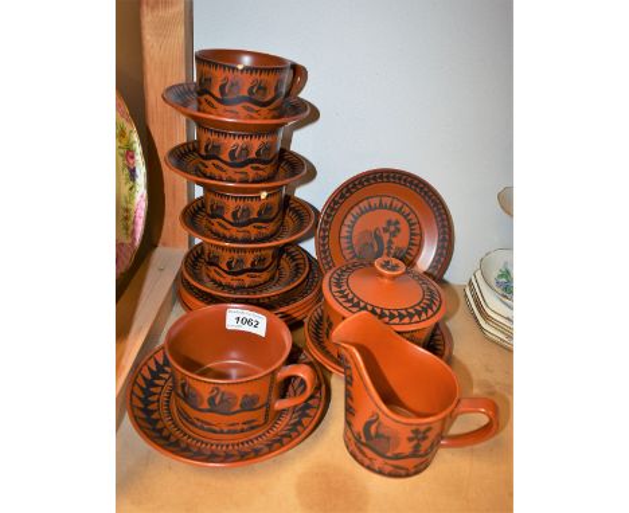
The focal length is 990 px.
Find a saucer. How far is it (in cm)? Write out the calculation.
Pixel: (204, 450)
Endpoints: (127, 410), (317, 423)
Span in pixels = √((317 - 127)² + (423 - 410)²) = 190 px
Actual span ≈ 15.5 cm
Depth = focal length · actual span / span in pixels = 990 · 15.5 / 190 = 80.8 cm
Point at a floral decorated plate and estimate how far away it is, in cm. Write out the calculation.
Pixel: (128, 188)
Endpoints: (117, 91), (128, 267)
Span in pixels = √((128 - 117)² + (267 - 91)²) = 176 px
Actual span ≈ 15.6 cm
Depth = focal length · actual span / span in pixels = 990 · 15.6 / 176 = 87.8 cm
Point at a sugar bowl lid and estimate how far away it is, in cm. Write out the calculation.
Pixel: (385, 293)
Endpoints: (324, 278), (445, 308)
Span in pixels = √((445 - 324)² + (308 - 278)²) = 125 px
Actual span ≈ 10.7 cm
Depth = focal length · actual span / span in pixels = 990 · 10.7 / 125 = 84.7 cm
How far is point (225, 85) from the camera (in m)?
0.803
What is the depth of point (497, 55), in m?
0.939
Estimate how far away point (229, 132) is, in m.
0.833
